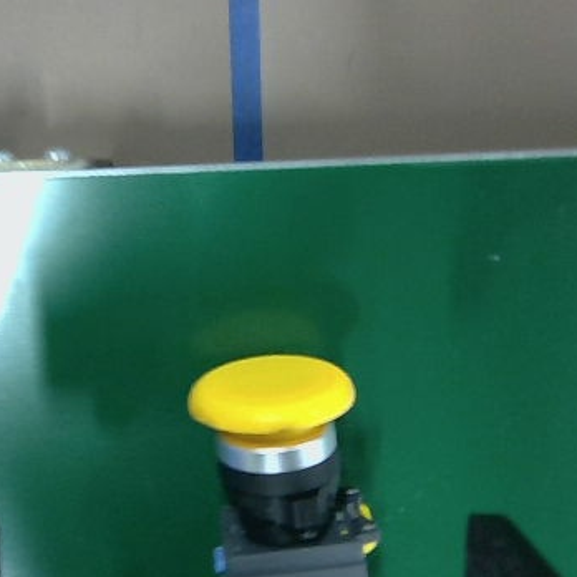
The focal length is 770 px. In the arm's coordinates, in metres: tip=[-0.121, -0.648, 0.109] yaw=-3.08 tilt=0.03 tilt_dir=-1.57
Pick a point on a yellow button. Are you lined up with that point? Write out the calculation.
Yellow button: pixel (277, 397)
Spot straight below the gripper: (233, 491)
Offset right in the image ≈ 0.011 m
Offset up in the image ≈ 0.022 m
Image right, in the arm's axes = (cos(yaw), sin(yaw)) = (cos(-3.08), sin(-3.08)) = (-0.998, -0.062)
Image up, in the arm's axes = (-sin(yaw), cos(yaw)) = (0.062, -0.998)
Move = offset right · image right + offset up · image up = 0.011 · (-0.998, -0.062) + 0.022 · (0.062, -0.998) = (-0.010, -0.023) m
Target = tip + move = (-0.121, -0.648) + (-0.010, -0.023) = (-0.131, -0.671) m
Distance to move = √((-0.010)² + (-0.023)²) = 0.025 m
Lined up (within 0.02 m)? 0.025 ≥ 0.02, so no
